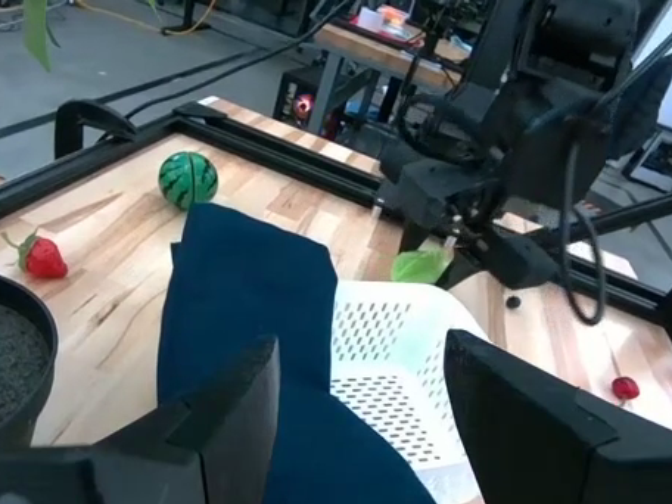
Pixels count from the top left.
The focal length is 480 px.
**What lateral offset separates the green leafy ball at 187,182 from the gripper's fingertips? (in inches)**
left by 5.8

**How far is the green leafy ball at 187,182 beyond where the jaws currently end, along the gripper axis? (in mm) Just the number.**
411

